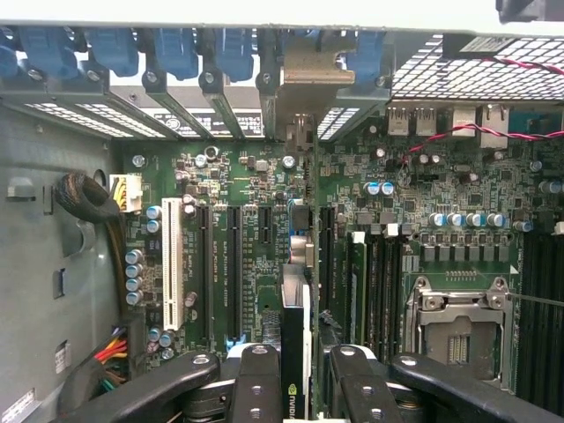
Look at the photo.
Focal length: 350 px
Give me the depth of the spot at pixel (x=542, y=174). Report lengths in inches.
9.4in
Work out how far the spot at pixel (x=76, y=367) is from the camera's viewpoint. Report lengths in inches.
7.2in
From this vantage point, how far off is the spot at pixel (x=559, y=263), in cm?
23.8cm
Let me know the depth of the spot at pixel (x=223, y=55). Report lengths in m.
0.111m
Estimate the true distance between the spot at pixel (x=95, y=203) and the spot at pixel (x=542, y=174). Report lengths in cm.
28.7cm
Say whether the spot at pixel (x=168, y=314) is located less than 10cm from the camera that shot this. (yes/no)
no
